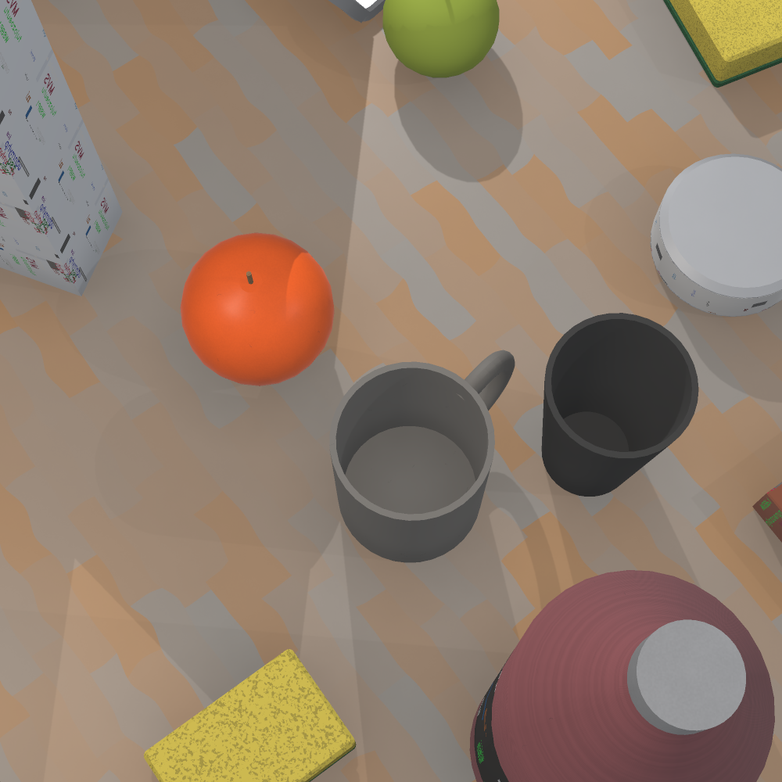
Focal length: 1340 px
**Could you tell me how far apart the sponge @ x=257, y=732 and the cup @ x=613, y=400 really are?
A: 24.4 cm
B: 43.6 cm**
A: 24.4 cm

**Tell me the distance from the viewpoint to the mug @ x=416, y=455.
A: 101.9 cm
B: 146.9 cm
C: 48.9 cm
D: 70.6 cm**
D: 70.6 cm

**does the camera sit more than 30 cm from pixel x=469, y=514
A: No
B: Yes**
B: Yes

**Which is closer to where the photo was taken from, the bottle @ x=628, y=690 or the sponge @ x=257, y=732?
A: the sponge
B: the bottle**
B: the bottle

**Could you check if pixel x=431, y=517 is closer to the camera than 80 cm?
A: No
B: Yes**
B: Yes

